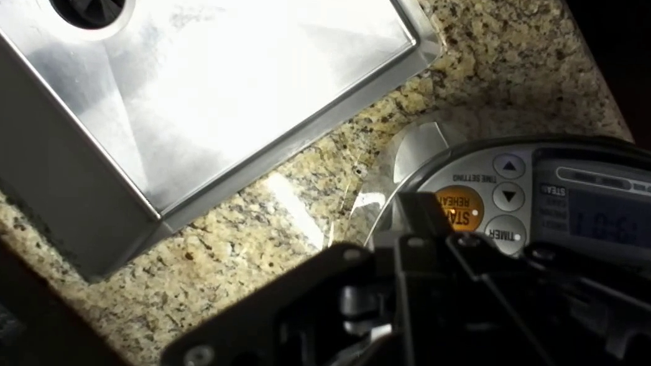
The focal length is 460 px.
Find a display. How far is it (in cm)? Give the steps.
Position in the image: (613, 219)
Edges: (609, 241), (617, 197)
Span in the image = sqrt((617 - 609)^2 + (241 - 197)^2) = 45 px
Actual span ≈ 2.2 cm
Distance = focal length * actual span / span in the image = 460 * 2.2 / 45 = 22.5 cm
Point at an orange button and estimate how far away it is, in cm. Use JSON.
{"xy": [458, 197], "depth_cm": 22.0}
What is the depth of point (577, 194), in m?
0.224
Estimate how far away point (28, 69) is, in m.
0.523
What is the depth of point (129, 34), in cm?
51.0
